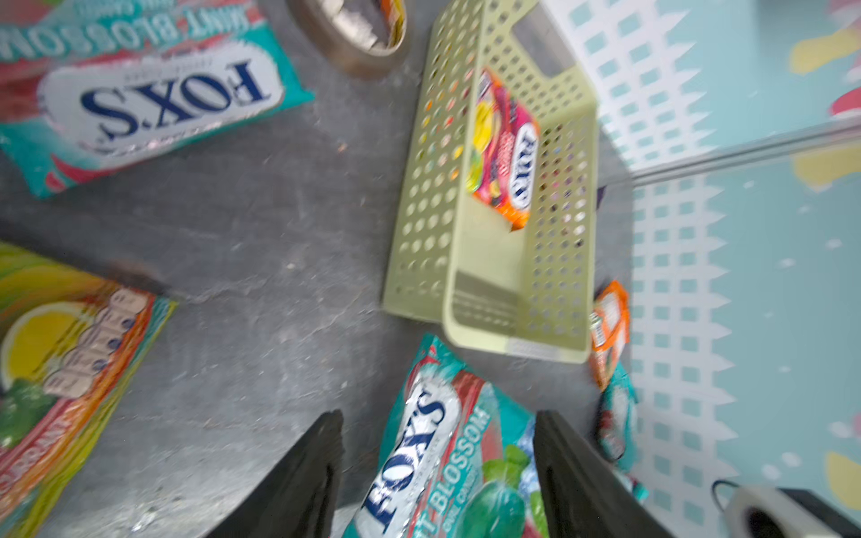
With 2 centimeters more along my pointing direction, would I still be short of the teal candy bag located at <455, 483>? yep
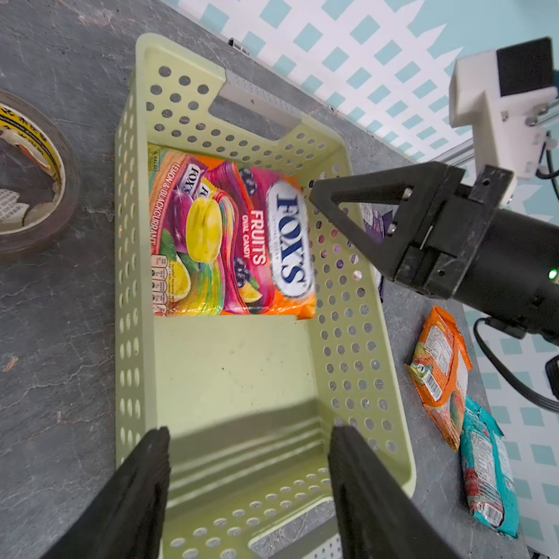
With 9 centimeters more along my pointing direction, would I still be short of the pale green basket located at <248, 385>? yep
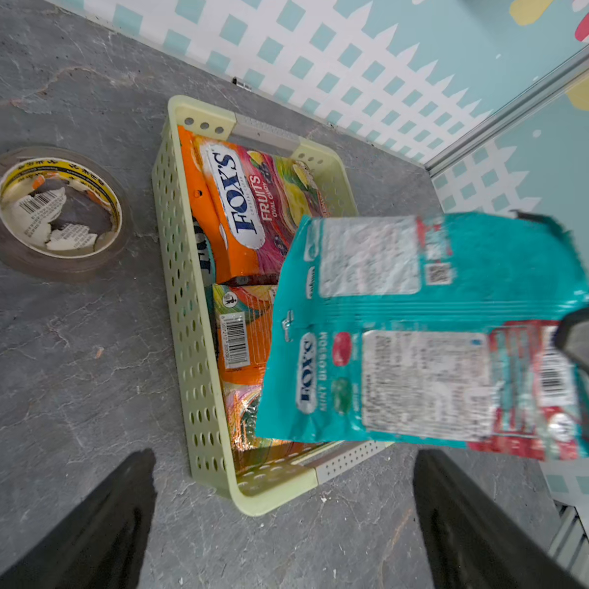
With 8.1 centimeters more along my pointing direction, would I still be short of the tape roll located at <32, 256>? yep
